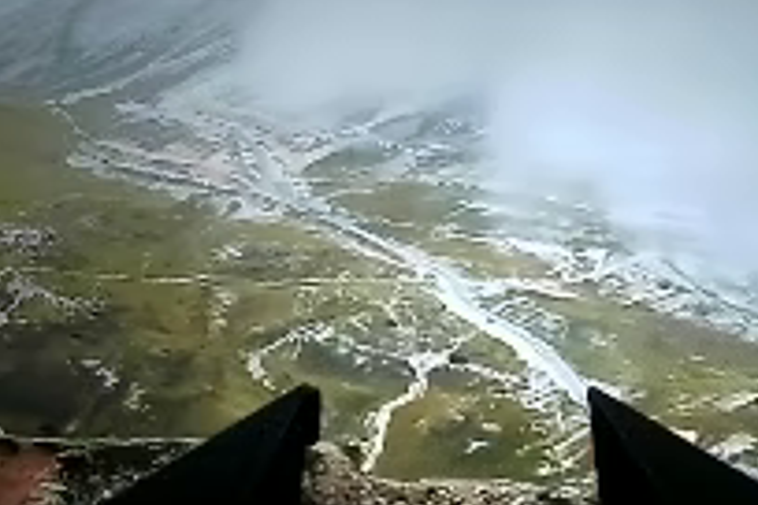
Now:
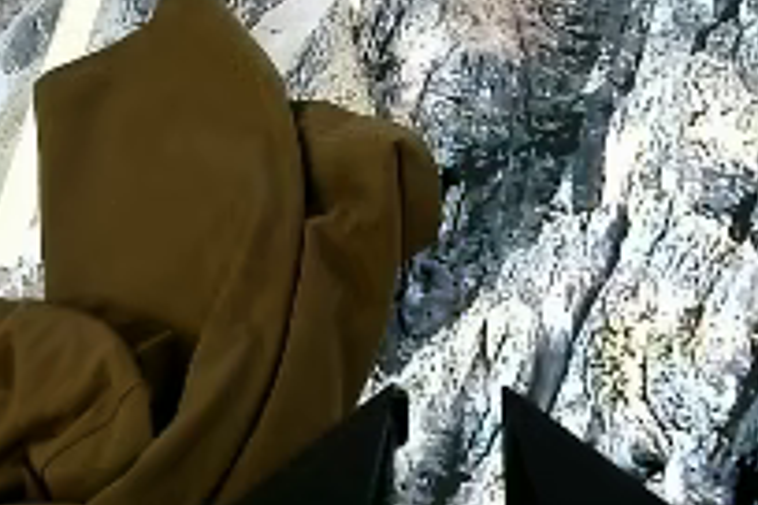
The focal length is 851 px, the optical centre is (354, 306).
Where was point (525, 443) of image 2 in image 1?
on the gripper
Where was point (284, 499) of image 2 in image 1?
on the gripper
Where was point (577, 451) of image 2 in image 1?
on the gripper
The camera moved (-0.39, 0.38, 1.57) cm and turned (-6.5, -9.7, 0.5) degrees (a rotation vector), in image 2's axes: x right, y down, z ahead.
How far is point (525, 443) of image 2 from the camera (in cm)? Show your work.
In image 1: it moves with the camera, so can't triangulate
Depth ≈ 13.8 cm
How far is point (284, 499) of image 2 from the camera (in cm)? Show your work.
In image 1: it moves with the camera, so can't triangulate
Depth ≈ 11.8 cm
